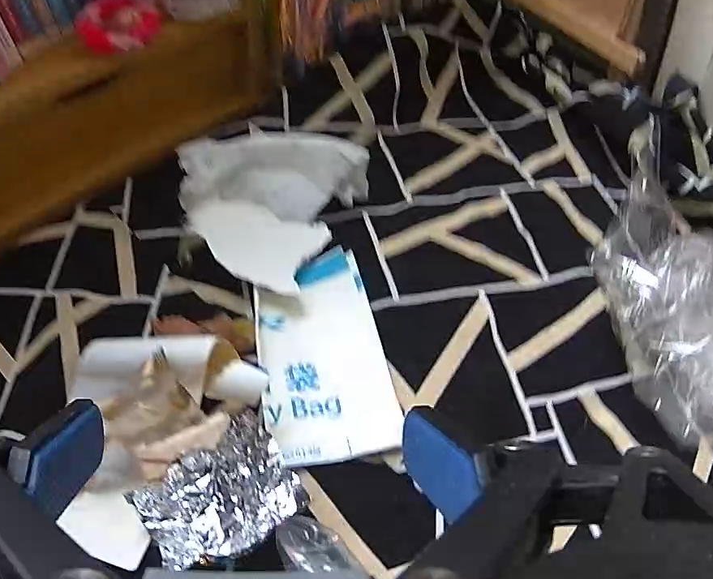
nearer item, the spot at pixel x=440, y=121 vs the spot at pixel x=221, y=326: spot at pixel x=221, y=326
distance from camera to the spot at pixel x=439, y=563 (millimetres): 65
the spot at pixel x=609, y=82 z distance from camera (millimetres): 409
